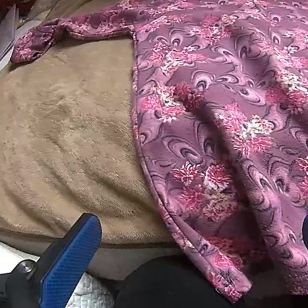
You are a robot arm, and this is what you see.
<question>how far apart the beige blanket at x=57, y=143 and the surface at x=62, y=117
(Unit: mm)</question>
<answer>Roughly 34 mm.</answer>
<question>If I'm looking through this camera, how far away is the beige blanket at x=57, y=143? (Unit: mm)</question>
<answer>Depth: 261 mm.</answer>
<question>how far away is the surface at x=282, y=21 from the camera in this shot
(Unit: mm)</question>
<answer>Estimated at 288 mm.</answer>
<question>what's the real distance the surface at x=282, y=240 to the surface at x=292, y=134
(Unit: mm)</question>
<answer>About 102 mm apart.</answer>
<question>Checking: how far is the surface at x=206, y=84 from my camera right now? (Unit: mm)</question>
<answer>223 mm.</answer>
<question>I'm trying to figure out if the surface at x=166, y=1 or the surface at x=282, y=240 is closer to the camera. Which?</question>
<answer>The surface at x=282, y=240 is closest.</answer>
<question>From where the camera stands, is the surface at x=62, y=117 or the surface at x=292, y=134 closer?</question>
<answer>The surface at x=292, y=134 is nearer the lens.</answer>
